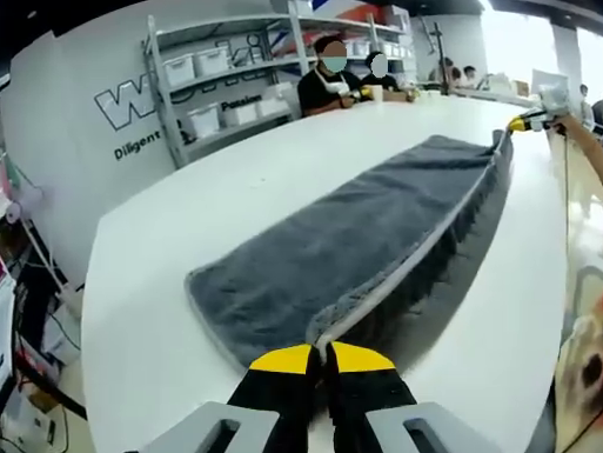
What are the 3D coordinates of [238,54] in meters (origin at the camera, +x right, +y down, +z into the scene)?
(-0.805, -2.072, 2.430)

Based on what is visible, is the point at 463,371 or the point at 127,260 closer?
the point at 463,371

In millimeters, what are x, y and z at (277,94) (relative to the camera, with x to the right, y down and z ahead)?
(-263, -1368, 2335)

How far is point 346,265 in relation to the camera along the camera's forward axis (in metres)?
0.27

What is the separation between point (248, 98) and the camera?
107.46 inches

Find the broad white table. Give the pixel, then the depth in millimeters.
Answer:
(151,306), 287 millimeters

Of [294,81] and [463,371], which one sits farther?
[294,81]

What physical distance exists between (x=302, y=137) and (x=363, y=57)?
307.8 centimetres

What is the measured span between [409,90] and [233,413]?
1742 mm

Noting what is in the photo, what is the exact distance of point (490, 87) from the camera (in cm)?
228.9

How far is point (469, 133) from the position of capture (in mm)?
625

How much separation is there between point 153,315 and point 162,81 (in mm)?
1999

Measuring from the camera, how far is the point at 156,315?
0.27 meters

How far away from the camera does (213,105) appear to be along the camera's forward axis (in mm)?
2059

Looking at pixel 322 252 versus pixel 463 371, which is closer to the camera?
pixel 463 371

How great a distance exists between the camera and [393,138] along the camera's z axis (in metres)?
0.66

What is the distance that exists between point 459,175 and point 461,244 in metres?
0.23

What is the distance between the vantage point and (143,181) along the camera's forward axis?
2.22 meters
